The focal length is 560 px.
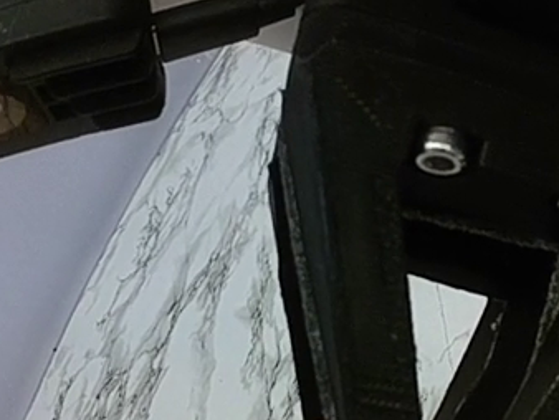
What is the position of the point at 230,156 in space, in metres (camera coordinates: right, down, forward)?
(-0.050, -0.055, 0.575)

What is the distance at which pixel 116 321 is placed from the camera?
1.761ft

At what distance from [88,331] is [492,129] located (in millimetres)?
567

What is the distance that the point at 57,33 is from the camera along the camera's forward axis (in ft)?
0.250

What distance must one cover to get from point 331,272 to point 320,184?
0.011m

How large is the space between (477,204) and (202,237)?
0.458 metres

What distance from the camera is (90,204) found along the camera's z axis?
2.210ft

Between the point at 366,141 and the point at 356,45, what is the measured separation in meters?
0.012

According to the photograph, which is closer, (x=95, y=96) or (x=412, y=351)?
(x=412, y=351)

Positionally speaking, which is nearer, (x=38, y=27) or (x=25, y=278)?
(x=38, y=27)

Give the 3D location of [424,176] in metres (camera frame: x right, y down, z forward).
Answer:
(0.019, -0.005, 0.072)

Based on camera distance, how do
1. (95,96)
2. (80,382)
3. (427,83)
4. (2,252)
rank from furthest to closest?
(2,252) > (80,382) > (95,96) > (427,83)

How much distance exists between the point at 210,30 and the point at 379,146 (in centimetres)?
4.2

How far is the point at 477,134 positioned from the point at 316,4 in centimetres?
2.7

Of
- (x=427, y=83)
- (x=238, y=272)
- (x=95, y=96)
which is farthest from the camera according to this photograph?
(x=238, y=272)

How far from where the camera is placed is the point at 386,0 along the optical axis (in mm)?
68

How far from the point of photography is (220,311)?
17.36 inches

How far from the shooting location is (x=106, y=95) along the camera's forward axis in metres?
0.092

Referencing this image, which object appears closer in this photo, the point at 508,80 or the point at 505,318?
the point at 508,80

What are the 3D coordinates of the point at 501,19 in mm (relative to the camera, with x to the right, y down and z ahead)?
(29, -26, 68)

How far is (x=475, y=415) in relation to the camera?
0.090 m

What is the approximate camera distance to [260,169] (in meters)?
0.525

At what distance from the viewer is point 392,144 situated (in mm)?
66
